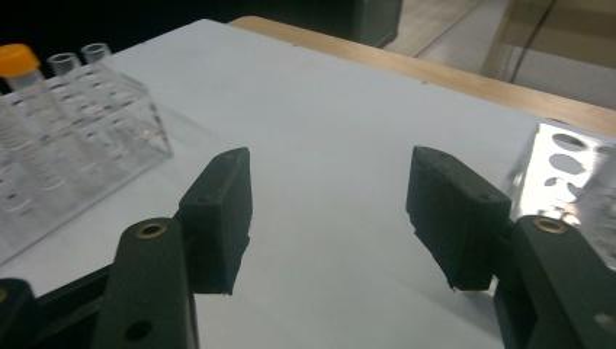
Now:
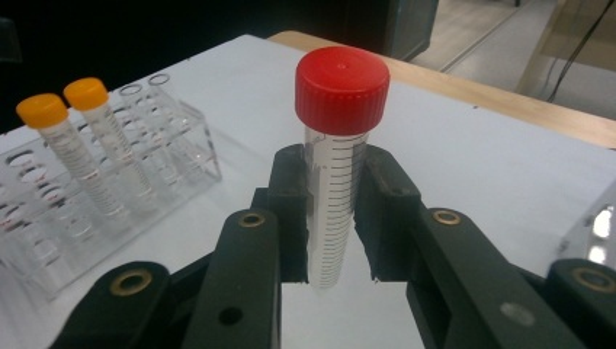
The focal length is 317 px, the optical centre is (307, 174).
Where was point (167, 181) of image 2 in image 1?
[112, 156]
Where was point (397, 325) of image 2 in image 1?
[337, 279]
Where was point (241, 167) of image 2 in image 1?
[193, 144]
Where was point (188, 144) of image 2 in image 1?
[134, 120]
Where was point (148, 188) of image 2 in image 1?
[92, 163]
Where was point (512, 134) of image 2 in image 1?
[456, 106]
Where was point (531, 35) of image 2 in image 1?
[493, 26]
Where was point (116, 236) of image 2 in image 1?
[60, 212]
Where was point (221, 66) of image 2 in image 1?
[177, 49]
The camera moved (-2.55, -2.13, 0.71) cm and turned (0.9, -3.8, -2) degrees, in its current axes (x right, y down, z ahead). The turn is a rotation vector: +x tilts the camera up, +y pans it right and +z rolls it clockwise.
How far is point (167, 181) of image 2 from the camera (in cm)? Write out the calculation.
Match in image 1: (112, 156)
Lens distortion: small
Without the rotation = (112, 156) rotated by (-0.9, 3.8, 2) degrees = (141, 155)
Disparity in x = 141 - 167 = -26 px
Pixels from centre = 141 - 307 = -166 px
Depth = (focal length × move right - pixels from centre × move ahead) / disparity = (317 × (-2.55) - (-166) × 0.71) / (-26) = (-808.35 - (-117.86)) / (-26) = -690.49 / (-26) = 26.6 cm
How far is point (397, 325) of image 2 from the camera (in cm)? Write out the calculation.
Match in image 1: (337, 279)
Lens distortion: small
Without the rotation = (337, 279) rotated by (-0.9, 3.8, 2) degrees = (355, 287)
Disparity in x = 355 - 397 = -42 px
Pixels from centre = 355 - 307 = 48 px
Depth = (focal length × move right - pixels from centre × move ahead) / disparity = (317 × (-2.55) - 48 × 0.71) / (-42) = (-808.35 - 34.08) / (-42) = -842.43 / (-42) = 20.1 cm
